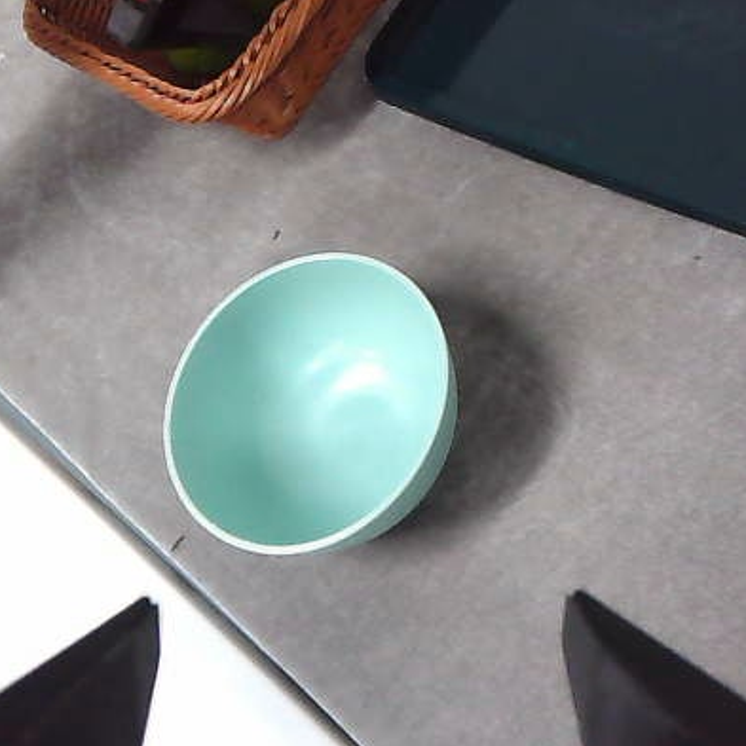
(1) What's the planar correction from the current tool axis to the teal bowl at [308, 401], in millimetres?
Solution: The gripper should go 23 mm left and 58 mm down.
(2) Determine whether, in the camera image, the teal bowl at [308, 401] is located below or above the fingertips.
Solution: In the camera image, the teal bowl at [308, 401] is above the fingertips.
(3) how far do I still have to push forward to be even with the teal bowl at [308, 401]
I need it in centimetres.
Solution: The teal bowl at [308, 401]: 25.1 cm.
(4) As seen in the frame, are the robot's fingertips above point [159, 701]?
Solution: Yes.
